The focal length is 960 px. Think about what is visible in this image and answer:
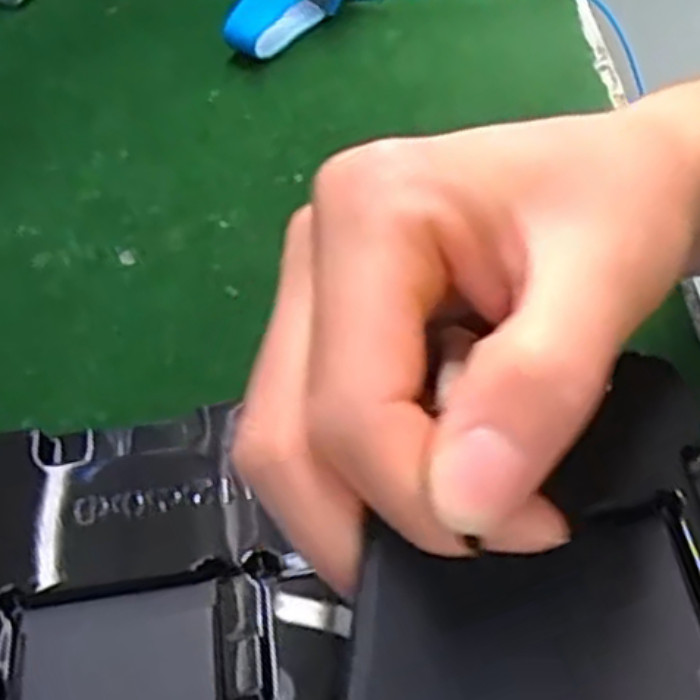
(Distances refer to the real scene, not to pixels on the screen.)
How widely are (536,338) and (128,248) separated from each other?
242 mm

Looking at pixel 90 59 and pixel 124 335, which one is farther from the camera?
pixel 90 59

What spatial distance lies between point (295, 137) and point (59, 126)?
99mm

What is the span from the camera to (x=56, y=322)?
0.338 meters

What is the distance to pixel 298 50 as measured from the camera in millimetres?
447

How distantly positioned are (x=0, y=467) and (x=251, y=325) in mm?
95

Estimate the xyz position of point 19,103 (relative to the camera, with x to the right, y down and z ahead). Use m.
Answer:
(-0.139, -0.105, 0.418)

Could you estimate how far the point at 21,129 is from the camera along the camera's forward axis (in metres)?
0.407

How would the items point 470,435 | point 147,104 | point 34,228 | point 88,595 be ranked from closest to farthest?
point 470,435, point 88,595, point 34,228, point 147,104

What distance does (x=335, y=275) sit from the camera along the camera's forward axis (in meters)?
0.166

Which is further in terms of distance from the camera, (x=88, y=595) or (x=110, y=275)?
(x=110, y=275)

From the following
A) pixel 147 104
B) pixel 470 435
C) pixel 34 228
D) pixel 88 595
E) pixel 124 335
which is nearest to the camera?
pixel 470 435

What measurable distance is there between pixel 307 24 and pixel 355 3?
27 millimetres

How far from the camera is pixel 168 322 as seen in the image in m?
0.337

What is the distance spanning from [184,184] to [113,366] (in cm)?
8.6

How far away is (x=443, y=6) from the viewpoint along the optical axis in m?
0.459

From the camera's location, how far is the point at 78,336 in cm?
33.5

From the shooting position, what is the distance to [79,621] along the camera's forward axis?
0.254m

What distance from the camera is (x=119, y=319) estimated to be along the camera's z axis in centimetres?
33.8

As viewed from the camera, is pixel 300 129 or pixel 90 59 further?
pixel 90 59

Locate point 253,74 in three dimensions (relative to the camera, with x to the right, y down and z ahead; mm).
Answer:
(-43, -125, 435)

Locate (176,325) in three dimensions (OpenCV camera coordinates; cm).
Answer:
(-5.9, -0.9, 33.6)

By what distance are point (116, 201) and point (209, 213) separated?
35 mm
